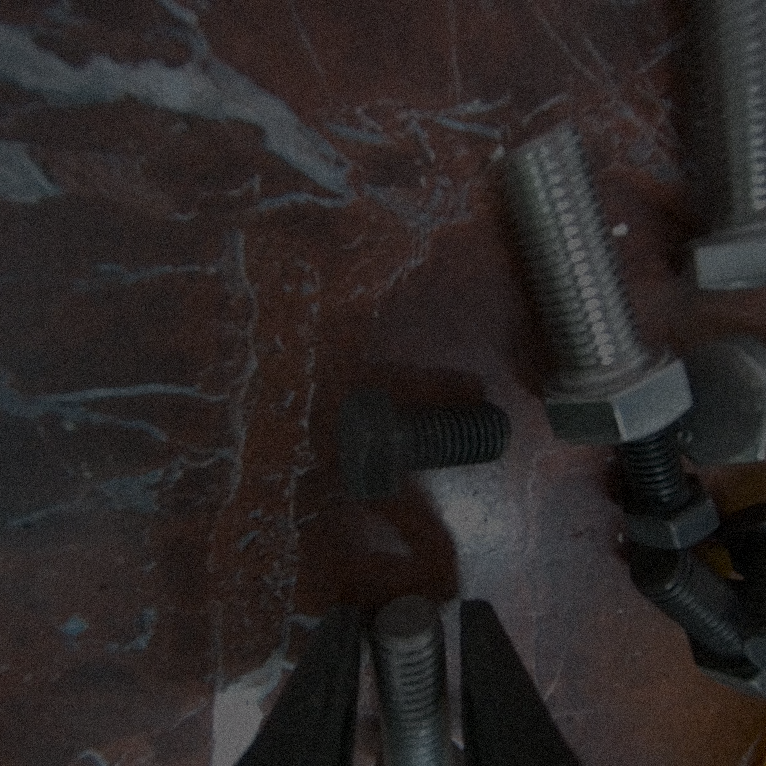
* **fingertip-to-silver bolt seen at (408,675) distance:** 0.4 inches
